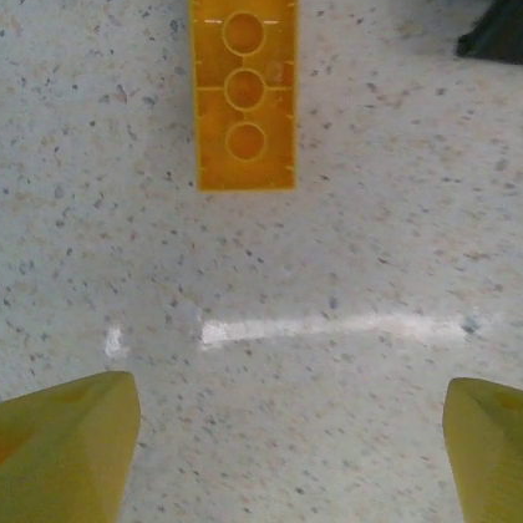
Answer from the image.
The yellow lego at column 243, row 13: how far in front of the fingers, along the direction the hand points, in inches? 3.3 in.
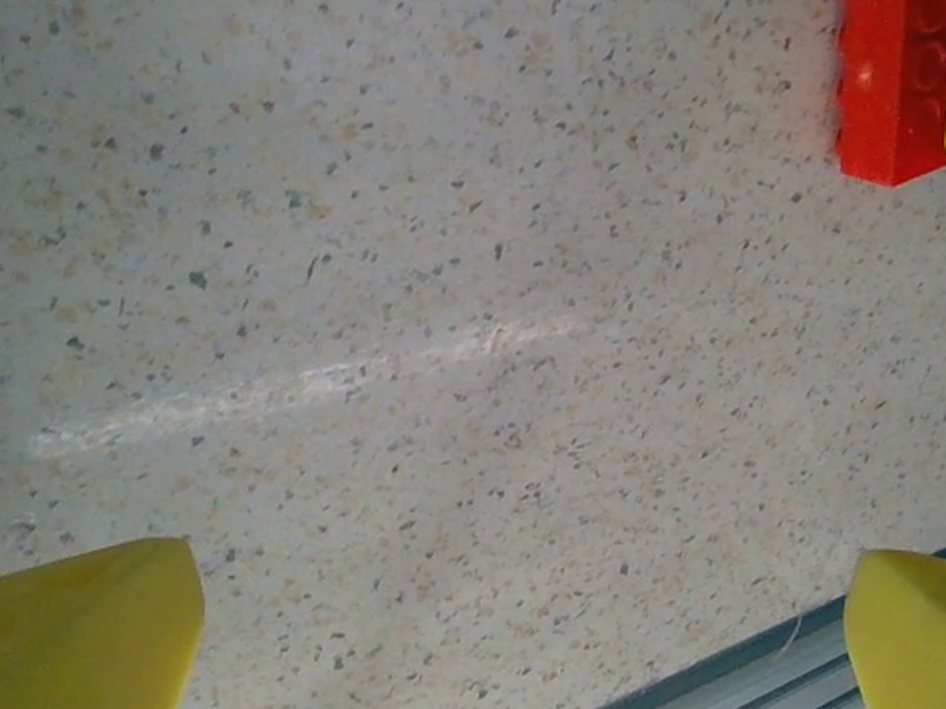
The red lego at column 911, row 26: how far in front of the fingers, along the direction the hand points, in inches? 6.1 in.
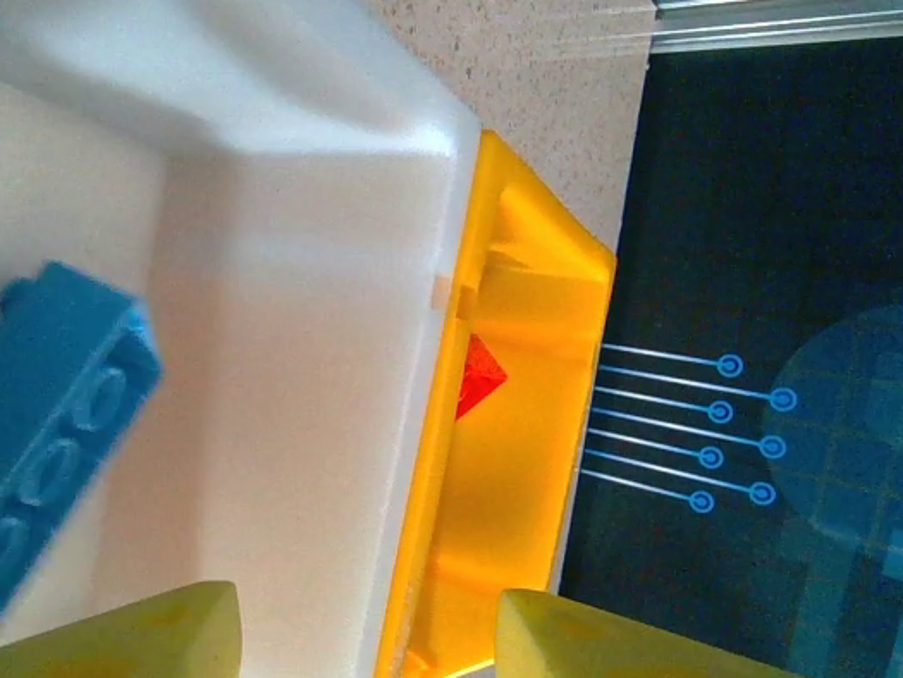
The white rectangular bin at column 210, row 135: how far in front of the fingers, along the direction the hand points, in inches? 3.1 in.
